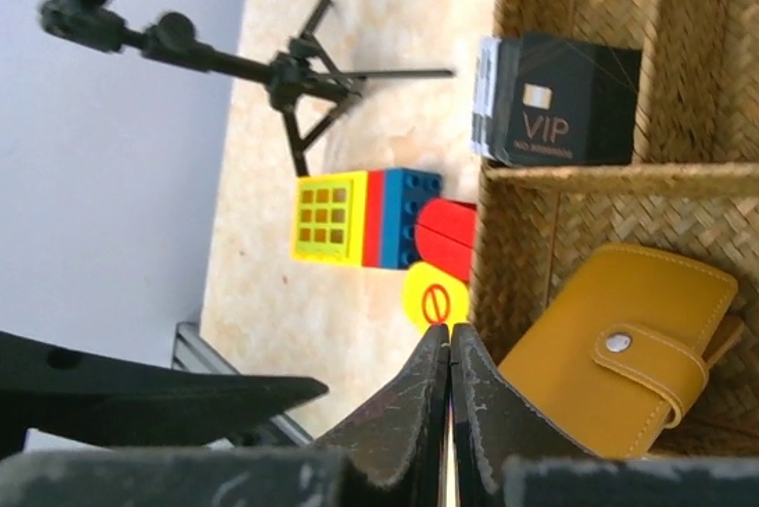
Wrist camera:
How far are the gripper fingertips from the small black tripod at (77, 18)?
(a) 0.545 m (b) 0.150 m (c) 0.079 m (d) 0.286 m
(d) 0.286 m
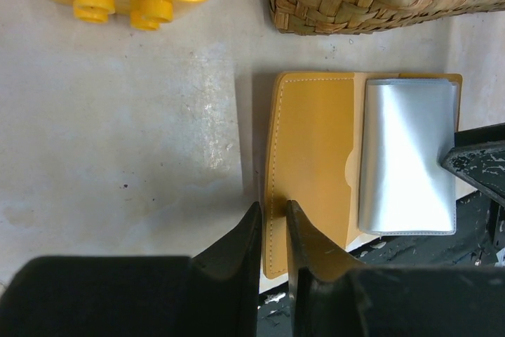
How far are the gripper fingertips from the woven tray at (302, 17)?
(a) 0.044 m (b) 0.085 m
(b) 0.085 m
